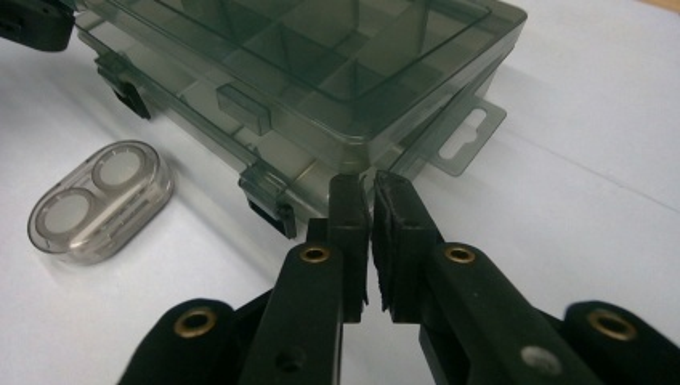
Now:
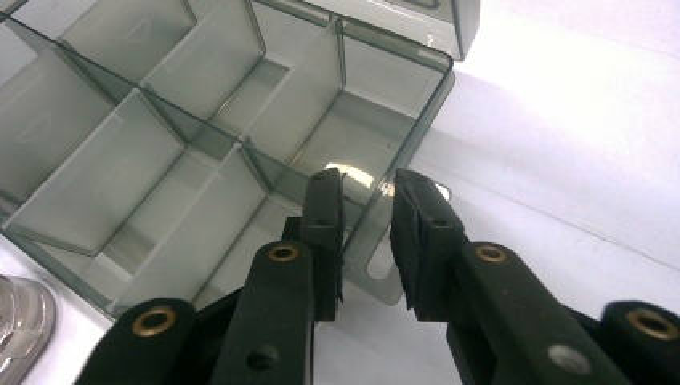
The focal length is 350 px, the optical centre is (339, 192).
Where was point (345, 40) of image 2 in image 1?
[429, 15]
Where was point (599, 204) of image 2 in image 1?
[618, 161]
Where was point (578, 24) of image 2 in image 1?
[611, 36]
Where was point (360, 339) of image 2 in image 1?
hidden
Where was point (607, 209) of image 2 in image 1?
[624, 165]
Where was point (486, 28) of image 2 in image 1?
[534, 31]
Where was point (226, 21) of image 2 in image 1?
out of view
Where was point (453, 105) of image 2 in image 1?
[503, 81]
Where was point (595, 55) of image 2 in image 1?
[624, 59]
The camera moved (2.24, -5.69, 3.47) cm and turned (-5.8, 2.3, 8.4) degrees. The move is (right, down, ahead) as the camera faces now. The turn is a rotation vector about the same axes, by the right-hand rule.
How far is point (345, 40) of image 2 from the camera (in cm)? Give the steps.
Match in image 1: (429, 15)
Lens distortion: small
Corrected for the turn = (429, 15) rotated by (5.8, -2.3, -8.4) degrees = (388, -41)
Shift in y = -41 - 40 = -81 px
Pixels from centre = -41 - 192 = -233 px
Depth = (focal length × move down - pixels from centre × move ahead) / shift = (350 × (-5.69) - (-233) × 3.47) / (-81) = (-1991.5 - (-808.51)) / (-81) = -1182.99 / (-81) = 14.6 cm
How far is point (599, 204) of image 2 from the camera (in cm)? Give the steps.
Match in image 1: (618, 161)
Lens distortion: small
Corrected for the turn = (618, 161) rotated by (5.8, -2.3, -8.4) degrees = (591, 87)
Shift in y = 87 - 204 = -117 px
Pixels from centre = 87 - 192 = -105 px
Depth = (focal length × move down - pixels from centre × move ahead) / shift = (350 × (-5.69) - (-105) × 3.47) / (-117) = (-1991.5 - (-364.35)) / (-117) = -1627.15 / (-117) = 13.9 cm
